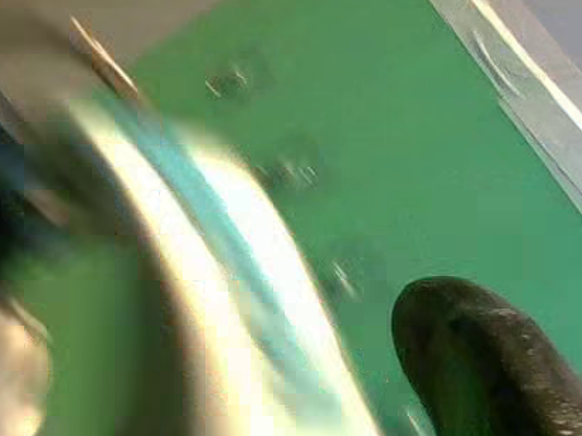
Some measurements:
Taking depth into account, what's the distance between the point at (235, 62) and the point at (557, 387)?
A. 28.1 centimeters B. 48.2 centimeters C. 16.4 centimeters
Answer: B
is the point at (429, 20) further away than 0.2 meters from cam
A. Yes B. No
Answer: A
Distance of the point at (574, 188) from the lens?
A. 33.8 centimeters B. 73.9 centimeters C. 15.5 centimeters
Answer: A
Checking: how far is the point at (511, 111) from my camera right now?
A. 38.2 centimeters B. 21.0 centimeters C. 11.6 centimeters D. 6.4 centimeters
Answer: A
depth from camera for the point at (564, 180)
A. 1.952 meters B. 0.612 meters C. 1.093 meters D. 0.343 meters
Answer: D
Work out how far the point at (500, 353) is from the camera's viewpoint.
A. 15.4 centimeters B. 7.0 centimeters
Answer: B
